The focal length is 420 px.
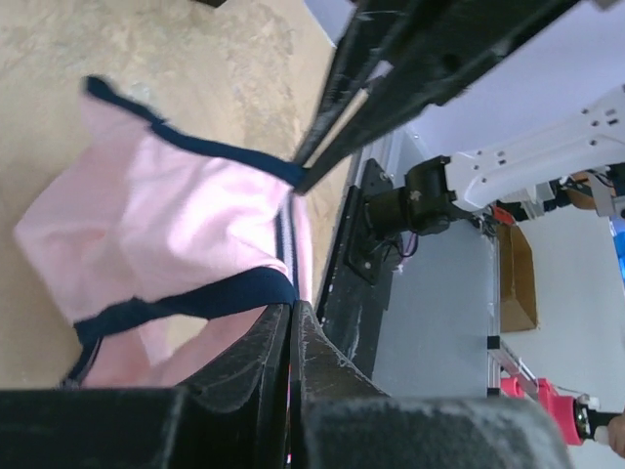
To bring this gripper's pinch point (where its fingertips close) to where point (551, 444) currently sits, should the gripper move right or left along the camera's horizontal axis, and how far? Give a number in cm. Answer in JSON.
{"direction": "right", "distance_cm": 2.5}

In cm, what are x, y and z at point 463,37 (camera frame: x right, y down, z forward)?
(5.0, -6.5, 13.8)

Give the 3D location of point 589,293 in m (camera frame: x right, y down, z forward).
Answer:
(1.598, 0.342, 2.409)

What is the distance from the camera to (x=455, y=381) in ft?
2.394

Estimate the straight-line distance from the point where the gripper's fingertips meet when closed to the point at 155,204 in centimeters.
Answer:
6.2

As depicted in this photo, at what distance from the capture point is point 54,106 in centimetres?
31.4

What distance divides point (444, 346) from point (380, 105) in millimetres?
654

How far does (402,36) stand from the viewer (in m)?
0.147

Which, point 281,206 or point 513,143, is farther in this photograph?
point 513,143

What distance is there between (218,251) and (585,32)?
0.711m

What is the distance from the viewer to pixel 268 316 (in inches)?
4.76

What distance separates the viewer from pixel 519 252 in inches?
101.89

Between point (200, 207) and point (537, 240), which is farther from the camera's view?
point (537, 240)

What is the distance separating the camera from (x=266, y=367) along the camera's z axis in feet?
0.280

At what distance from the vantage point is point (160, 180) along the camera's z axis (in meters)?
0.160

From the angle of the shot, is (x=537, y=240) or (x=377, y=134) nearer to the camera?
(x=377, y=134)

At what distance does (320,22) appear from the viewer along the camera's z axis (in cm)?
68.6

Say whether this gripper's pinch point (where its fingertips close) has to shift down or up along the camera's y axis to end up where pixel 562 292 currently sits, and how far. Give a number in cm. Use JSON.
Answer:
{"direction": "down", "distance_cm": 32.1}

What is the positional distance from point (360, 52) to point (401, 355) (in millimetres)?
531

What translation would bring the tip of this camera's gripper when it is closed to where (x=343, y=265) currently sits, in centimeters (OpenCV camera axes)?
(4.7, 1.5, 40.2)

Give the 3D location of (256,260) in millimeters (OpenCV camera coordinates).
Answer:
(-19, 9, 146)

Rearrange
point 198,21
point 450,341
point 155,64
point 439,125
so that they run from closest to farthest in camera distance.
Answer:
point 155,64 → point 198,21 → point 450,341 → point 439,125

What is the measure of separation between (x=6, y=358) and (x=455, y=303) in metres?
0.719

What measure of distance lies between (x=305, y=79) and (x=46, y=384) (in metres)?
0.473

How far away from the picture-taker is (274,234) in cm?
15.9

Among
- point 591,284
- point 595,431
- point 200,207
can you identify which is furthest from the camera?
point 591,284

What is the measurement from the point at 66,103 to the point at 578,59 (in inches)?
27.86
